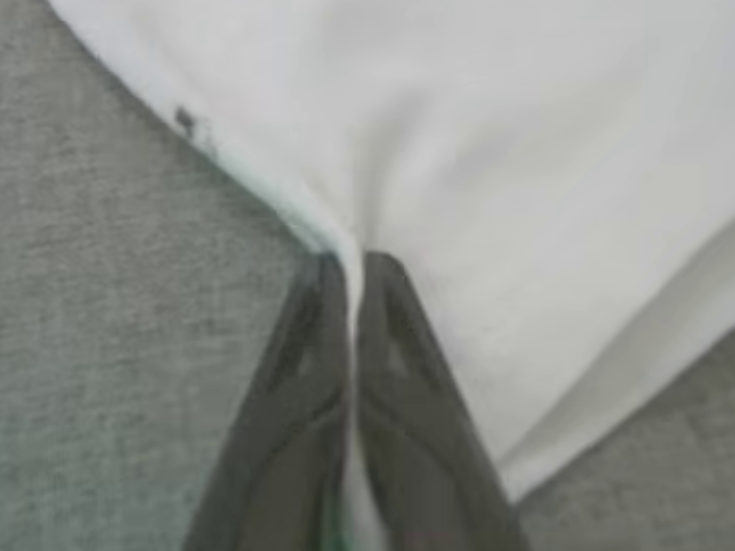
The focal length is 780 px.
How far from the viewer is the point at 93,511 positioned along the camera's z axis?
0.087 metres

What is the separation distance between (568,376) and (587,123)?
36 millimetres

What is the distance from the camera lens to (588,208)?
10.0 centimetres

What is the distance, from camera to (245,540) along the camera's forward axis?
6.6 centimetres

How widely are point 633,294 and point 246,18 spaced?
66mm

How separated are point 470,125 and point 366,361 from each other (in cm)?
3.9

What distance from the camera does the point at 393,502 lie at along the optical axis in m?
0.073

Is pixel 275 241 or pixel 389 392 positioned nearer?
pixel 389 392

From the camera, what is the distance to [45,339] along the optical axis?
9.4cm

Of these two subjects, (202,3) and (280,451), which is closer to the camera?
(280,451)

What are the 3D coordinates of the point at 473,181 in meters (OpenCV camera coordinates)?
(0.014, -0.012, 0.102)

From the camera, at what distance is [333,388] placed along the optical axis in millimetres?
80

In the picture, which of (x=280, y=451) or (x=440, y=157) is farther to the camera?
(x=440, y=157)

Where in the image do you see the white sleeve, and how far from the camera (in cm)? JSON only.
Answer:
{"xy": [449, 90], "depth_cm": 10.7}

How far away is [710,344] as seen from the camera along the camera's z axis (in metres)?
0.097

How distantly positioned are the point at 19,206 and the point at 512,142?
6.6cm

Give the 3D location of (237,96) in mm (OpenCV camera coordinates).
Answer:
(-18, -25, 106)

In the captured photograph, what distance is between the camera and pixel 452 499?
7.0 cm
